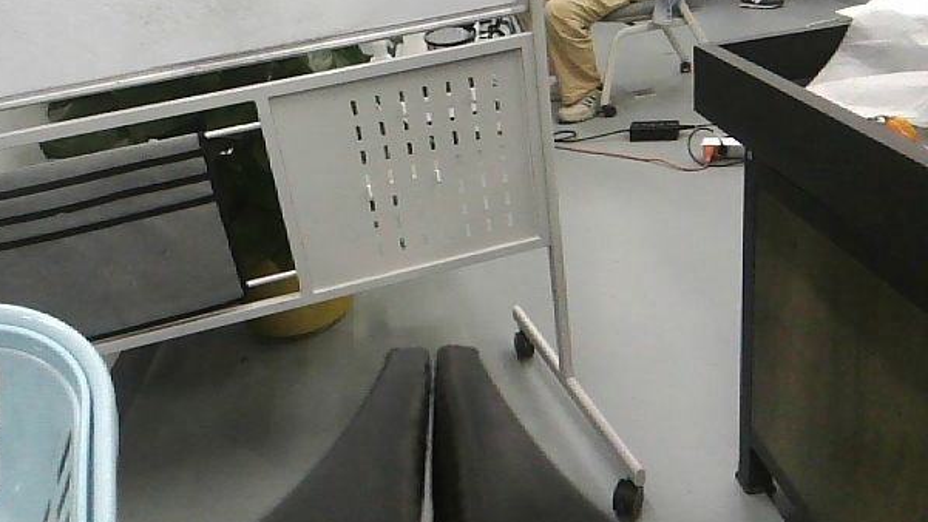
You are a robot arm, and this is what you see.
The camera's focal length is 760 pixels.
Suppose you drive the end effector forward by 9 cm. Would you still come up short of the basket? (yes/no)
Yes

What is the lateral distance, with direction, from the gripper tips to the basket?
Left by 16.3 cm

